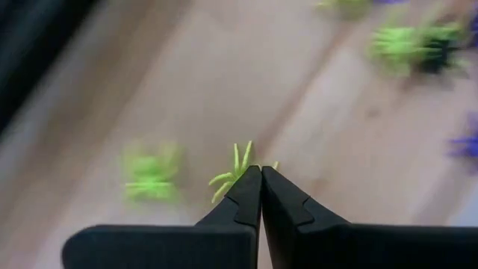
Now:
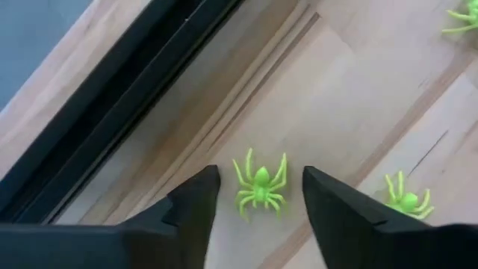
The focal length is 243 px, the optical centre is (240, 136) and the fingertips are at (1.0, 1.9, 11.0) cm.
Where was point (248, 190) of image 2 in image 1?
[136, 181]
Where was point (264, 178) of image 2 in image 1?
[152, 167]
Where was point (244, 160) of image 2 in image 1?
[131, 152]
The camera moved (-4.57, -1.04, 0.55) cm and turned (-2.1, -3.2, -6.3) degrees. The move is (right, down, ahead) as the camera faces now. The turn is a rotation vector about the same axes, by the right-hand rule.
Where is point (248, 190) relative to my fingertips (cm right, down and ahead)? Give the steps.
In image 1: (136, 181)
Lens distortion: small
With the camera's turn undone = (136, 181) rotated by (2.1, 3.2, 6.3) degrees = (148, 160)
Shift in x = 148 - 248 = -100 px
Pixels from centre = 148 - 240 = -92 px
Depth = (focal length * move right - pixels from centre * move ahead) / shift = (243 * (-4.57) - (-92) * 0.55) / (-100) = (-1110.51 - (-50.6)) / (-100) = -1059.91 / (-100) = 10.6 cm
Right of the camera = (x - centre x) * depth / focal length = (248 - 240) * 10.6 / 243 = 0.3 cm
Down from the camera = (y - centre y) * depth / focal length = (190 - 136) * 10.6 / 243 = 2.4 cm
From the fingertips = (right, down, depth) - fingertips = (0.3, 2.4, 10.6) - (1.0, 1.9, 11.0) = (-0.7, 0.5, -0.4) cm
Between the fingers? yes
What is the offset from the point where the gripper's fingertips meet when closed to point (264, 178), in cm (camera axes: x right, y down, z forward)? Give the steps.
In image 1: (152, 167)
Lens distortion: small
With the camera's turn undone = (152, 167) rotated by (2.1, 3.2, 6.3) degrees = (165, 149)
Shift in x = 165 - 264 = -99 px
Pixels from centre = 165 - 240 = -75 px
Depth = (focal length * move right - pixels from centre * move ahead) / shift = (243 * (-4.57) - (-75) * 0.55) / (-99) = (-1110.51 - (-41.25)) / (-99) = -1069.26 / (-99) = 10.8 cm
Right of the camera = (x - centre x) * depth / focal length = (264 - 240) * 10.8 / 243 = 1.1 cm
Down from the camera = (y - centre y) * depth / focal length = (178 - 136) * 10.8 / 243 = 1.9 cm
From the fingertips = (right, down, depth) - fingertips = (1.1, 1.9, 10.8) - (1.0, 1.9, 11.0) = (0.1, 0.0, -0.2) cm
Between the fingers? yes
